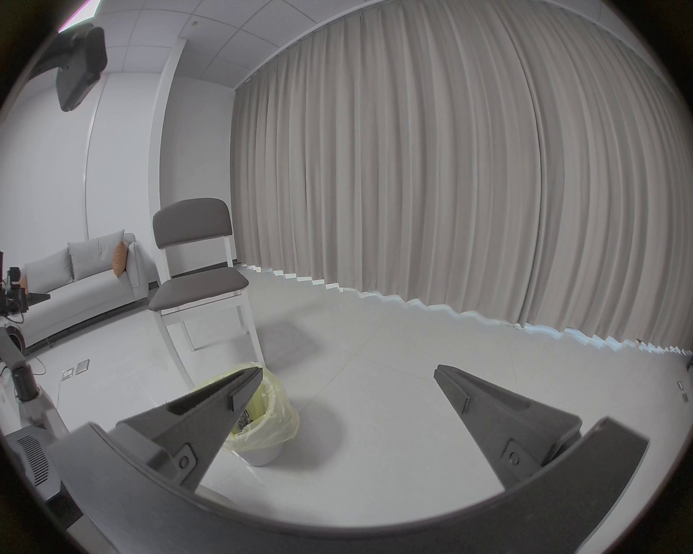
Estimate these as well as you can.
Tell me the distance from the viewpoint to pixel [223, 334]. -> 103.6cm
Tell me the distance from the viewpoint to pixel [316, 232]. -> 175.9cm
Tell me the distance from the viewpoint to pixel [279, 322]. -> 119.4cm
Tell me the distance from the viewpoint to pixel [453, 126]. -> 89.9cm
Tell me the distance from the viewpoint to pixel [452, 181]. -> 102.3cm
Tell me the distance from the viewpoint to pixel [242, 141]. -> 201.8cm
